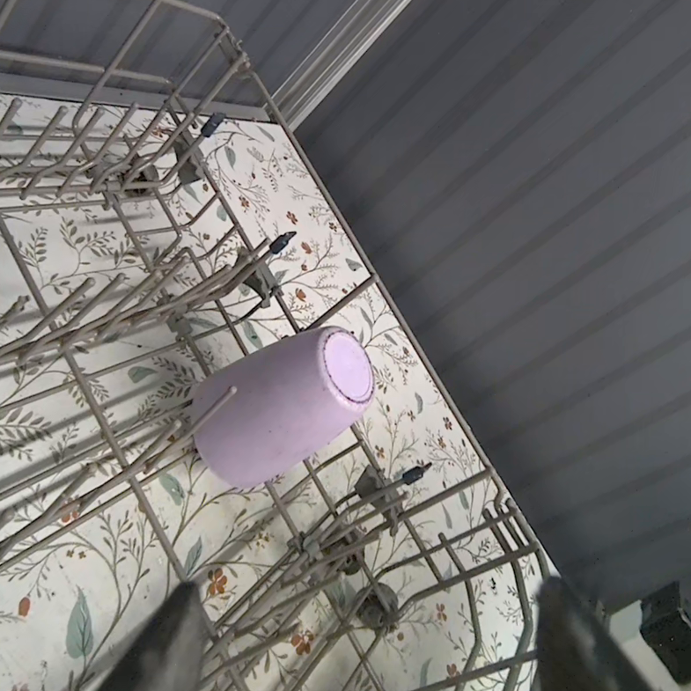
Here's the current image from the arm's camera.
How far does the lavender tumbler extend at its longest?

My estimate is 12.1 cm.

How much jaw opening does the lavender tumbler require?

The lavender tumbler: about 6.7 cm.

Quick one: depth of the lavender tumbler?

It's roughly 34.5 cm from the lens.

